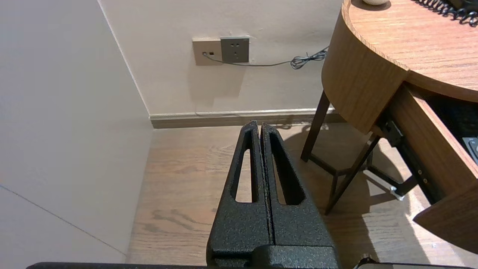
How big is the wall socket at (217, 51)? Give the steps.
Physical span ≈ 17.5 cm
Edges: (193, 53), (249, 49)
Apparent span = √((249 - 193)² + (53 - 49)²) = 56 px
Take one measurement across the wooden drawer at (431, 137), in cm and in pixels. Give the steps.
Physical span ≈ 5.6 cm
Edges: (414, 151), (446, 127)
Apparent span = √((446 - 414)² + (151 - 127)²) = 40 px
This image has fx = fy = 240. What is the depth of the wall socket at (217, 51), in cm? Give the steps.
Depth = focal length · physical span / apparent span = 240 · 17.5 / 56 = 75.0 cm
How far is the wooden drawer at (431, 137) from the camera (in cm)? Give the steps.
Depth = focal length · physical span / apparent span = 240 · 5.6 / 40 = 33.6 cm
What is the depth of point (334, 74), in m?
0.486
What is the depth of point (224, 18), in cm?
68.0
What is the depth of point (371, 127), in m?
0.448
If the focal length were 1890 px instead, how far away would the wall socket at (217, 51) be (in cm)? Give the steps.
Depth = focal length · physical span / apparent span = 1890 · 17.5 / 56 = 590.6 cm
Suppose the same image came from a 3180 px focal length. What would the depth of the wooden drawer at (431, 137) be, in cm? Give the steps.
Depth = focal length · physical span / apparent span = 3180 · 5.6 / 40 = 445.2 cm
